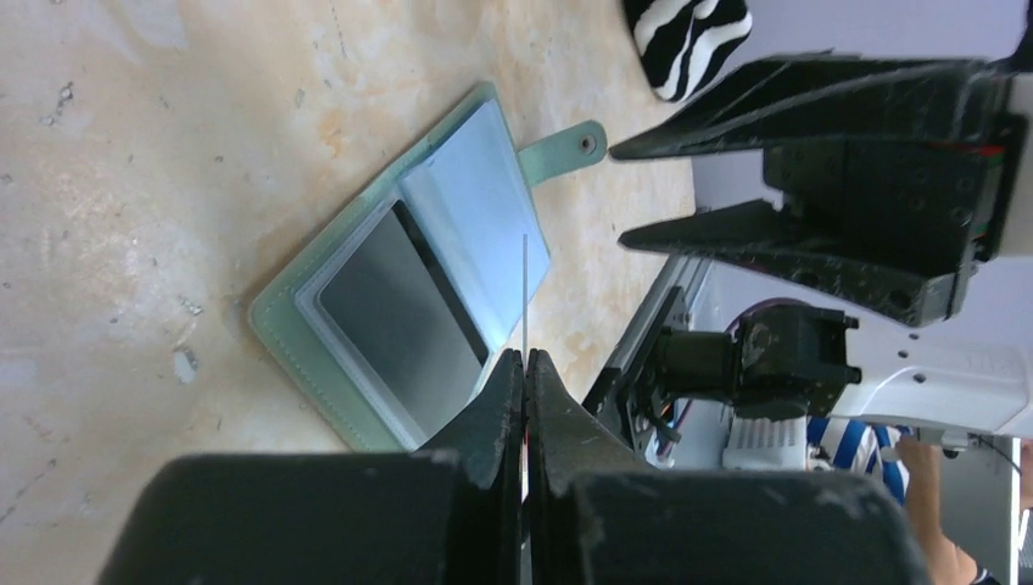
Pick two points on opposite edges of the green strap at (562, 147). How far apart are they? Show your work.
True size ≈ 2.0 cm
Endpoints: (557, 133), (571, 171)
Size in the image = √((571 − 557)² + (171 − 133)²) = 40 px
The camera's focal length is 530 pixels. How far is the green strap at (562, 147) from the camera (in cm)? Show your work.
Distance from the camera = focal length × true size ÷ size in the image = 530 × 2.0 ÷ 40 = 26.5 cm
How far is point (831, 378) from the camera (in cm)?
38.3
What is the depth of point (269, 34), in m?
0.152
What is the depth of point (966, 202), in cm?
16.9
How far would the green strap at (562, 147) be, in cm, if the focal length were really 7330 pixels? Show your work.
Distance from the camera = focal length × true size ÷ size in the image = 7330 × 2.0 ÷ 40 = 366.5 cm
